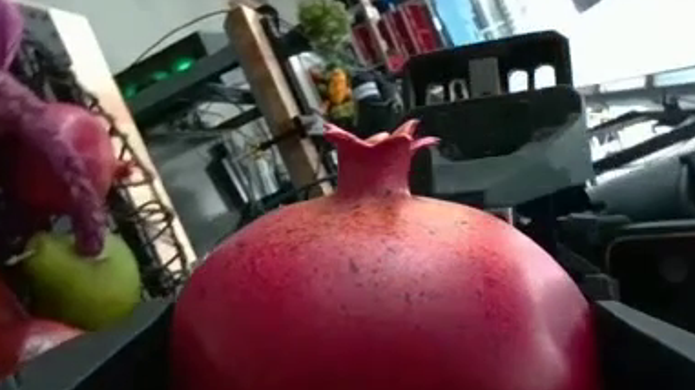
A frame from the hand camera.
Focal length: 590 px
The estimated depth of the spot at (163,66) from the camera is 2.1 m.
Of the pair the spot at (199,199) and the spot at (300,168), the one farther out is the spot at (199,199).
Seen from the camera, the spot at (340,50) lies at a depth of 1.8 m.
